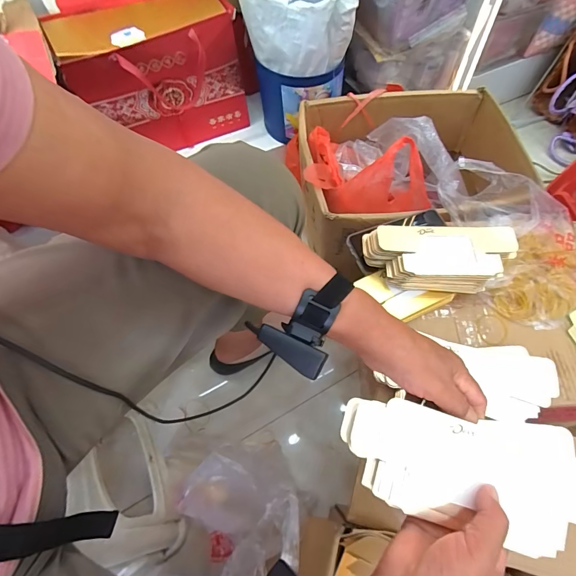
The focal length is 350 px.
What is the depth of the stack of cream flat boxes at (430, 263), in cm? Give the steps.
Edge pixels: (362, 252), (516, 254)
Actual span: about 21.8 cm
Span in the image = sqrt((516 - 362)^2 + (254 - 252)^2) = 154 px
Distance = focal length * actual span / span in the image = 350 * 21.8 / 154 = 49.5 cm
